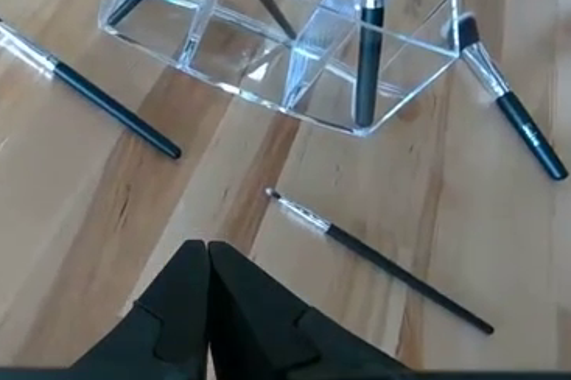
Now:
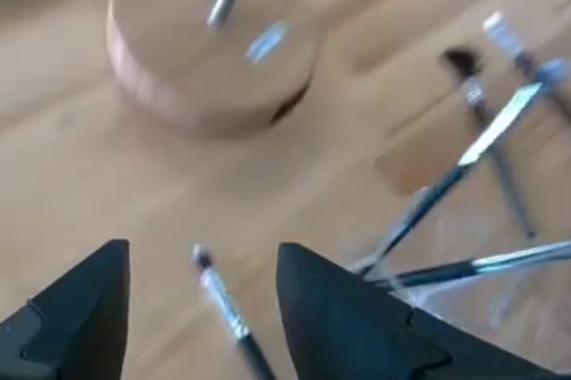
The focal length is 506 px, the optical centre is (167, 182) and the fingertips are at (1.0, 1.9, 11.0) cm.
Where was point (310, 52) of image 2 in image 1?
out of view
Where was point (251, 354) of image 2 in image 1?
[71, 76]
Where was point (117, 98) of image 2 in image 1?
out of view
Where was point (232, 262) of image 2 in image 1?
[24, 16]
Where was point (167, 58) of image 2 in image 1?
out of view
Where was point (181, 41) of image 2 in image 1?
out of view
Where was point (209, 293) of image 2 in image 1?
[11, 44]
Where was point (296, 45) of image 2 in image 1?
out of view
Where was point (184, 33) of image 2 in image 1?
out of view
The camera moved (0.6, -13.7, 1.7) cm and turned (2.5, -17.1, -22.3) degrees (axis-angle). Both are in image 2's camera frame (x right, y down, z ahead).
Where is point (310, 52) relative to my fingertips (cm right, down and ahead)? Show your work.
Match in image 1: out of view, so can't triangulate
Estimated depth ≈ 32.2 cm
Right of the camera = (x - centre x) * depth / focal length = (310 - 167) * 32.2 / 506 = 9.1 cm
Down from the camera = (y - centre y) * depth / focal length = (52 - 182) * 32.2 / 506 = -8.3 cm
From the fingertips = (right, down, depth) - fingertips = (9.1, -8.3, 32.2) - (1.0, 1.9, 11.0) = (8.1, -10.2, 21.2) cm
Between the fingers? no
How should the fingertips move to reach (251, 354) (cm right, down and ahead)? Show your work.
Match in image 1: (71, 76)
Lens distortion: small
Without the rotation = (71, 76) rotated by (-2.5, 17.1, 22.3) degrees = (263, 99)
Disparity in y = 99 - 354 = -255 px
Pixels from centre = 99 - 182 = -83 px
Depth = (focal length * move down - pixels from centre * move ahead) / disparity = (506 * (-13.7) - (-83) * 1.7) / (-255) = (-6932.2 - (-141.1)) / (-255) = -6791.1 / (-255) = 26.6 cm
Right of the camera = (x - centre x) * depth / focal length = (251 - 167) * 26.6 / 506 = 4.4 cm
Down from the camera = (y - centre y) * depth / focal length = (354 - 182) * 26.6 / 506 = 9.0 cm
From the fingertips = (right, down, depth) - fingertips = (4.4, 9.0, 26.6) - (1.0, 1.9, 11.0) = (3.4, 7.1, 15.6) cm
Between the fingers? no
